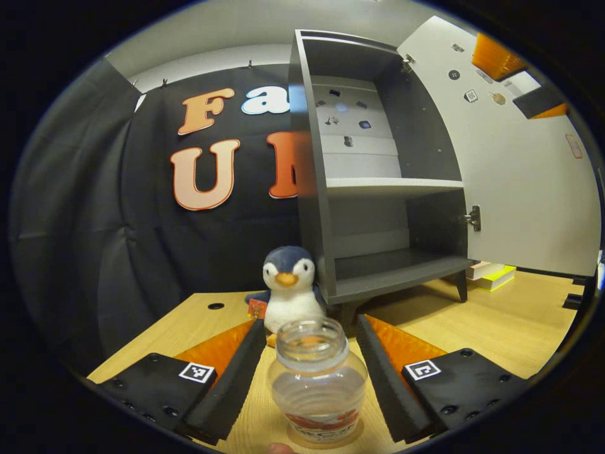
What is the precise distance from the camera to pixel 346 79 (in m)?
0.626

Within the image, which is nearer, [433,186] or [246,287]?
[433,186]

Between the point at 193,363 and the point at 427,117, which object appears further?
the point at 427,117

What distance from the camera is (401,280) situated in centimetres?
33.1

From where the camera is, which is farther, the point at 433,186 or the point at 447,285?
the point at 447,285

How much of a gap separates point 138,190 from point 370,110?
41.16 inches

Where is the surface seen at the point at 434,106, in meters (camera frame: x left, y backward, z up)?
(-0.360, -0.368, 0.380)

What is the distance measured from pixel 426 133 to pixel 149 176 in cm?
108.9

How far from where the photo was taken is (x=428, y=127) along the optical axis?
430 mm

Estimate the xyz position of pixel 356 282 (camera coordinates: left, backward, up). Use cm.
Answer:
(-10.1, -35.6, -11.9)

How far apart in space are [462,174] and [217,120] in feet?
3.113

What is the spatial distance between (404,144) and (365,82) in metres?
0.412

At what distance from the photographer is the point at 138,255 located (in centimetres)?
64.6

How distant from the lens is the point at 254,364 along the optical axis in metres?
0.101

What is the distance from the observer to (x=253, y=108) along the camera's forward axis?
2.494 ft

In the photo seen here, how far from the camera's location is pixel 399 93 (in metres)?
0.501

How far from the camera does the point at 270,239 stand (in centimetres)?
74.1

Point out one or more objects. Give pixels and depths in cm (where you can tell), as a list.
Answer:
- clear capless bottle (318, 384)
- grey cabinet (312, 189)
- round coaster (353, 436)
- plush penguin (290, 287): 35.2 cm
- wooden table (504, 321)
